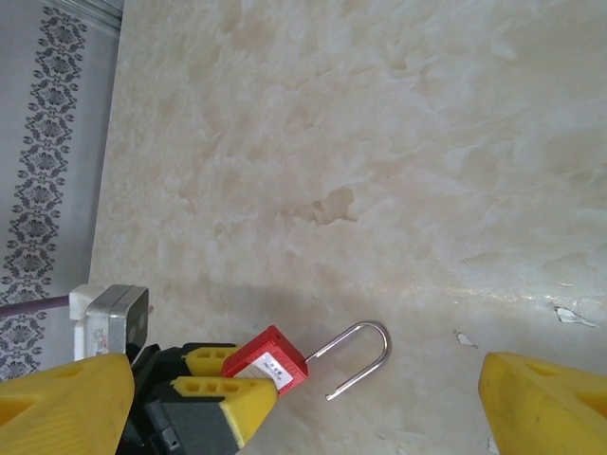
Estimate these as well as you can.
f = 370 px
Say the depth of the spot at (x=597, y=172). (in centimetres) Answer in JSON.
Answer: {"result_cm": 17.6}
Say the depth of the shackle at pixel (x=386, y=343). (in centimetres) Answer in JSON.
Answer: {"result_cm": 24.0}
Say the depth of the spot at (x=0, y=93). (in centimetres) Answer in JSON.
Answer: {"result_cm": 60.8}
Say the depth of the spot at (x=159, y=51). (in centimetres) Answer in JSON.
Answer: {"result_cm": 53.9}
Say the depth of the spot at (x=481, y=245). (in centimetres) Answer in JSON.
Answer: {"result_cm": 20.9}
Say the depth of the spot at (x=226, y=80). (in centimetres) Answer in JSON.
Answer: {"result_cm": 40.8}
